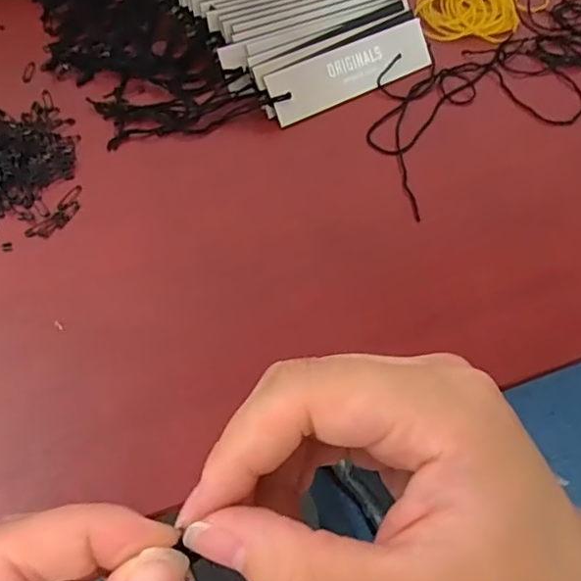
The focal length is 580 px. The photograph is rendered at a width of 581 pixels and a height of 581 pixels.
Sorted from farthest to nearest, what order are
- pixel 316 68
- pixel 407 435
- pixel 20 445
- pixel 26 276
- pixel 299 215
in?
1. pixel 316 68
2. pixel 299 215
3. pixel 26 276
4. pixel 20 445
5. pixel 407 435

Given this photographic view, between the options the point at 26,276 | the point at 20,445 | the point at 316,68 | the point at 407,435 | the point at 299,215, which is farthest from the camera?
the point at 316,68

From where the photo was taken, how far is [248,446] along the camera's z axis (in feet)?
0.445

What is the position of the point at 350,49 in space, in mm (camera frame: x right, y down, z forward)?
(39, -157, 378)

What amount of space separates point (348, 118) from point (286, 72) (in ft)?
0.157

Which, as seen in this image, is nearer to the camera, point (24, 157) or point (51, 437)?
point (51, 437)

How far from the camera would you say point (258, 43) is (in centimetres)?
36.4

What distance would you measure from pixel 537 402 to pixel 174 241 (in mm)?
1074

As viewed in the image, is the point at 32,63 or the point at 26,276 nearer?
the point at 26,276

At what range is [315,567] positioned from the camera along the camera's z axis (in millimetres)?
128

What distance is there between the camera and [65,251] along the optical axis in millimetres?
303

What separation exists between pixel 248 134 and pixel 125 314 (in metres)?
0.140

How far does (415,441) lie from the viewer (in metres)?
0.132

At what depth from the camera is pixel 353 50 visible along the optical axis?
1.241 feet

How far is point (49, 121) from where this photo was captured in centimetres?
34.9

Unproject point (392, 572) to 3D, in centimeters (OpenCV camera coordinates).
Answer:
(2.3, 6.2, 12.8)

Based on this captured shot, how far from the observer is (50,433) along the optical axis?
252 mm

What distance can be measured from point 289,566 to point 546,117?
1.181ft

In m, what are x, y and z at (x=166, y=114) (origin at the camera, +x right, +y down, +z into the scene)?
(-0.077, -0.109, 0.360)

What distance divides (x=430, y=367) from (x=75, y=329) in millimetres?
194

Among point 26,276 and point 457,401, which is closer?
point 457,401

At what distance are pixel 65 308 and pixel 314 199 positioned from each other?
0.150m

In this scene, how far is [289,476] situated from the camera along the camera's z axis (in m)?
0.165
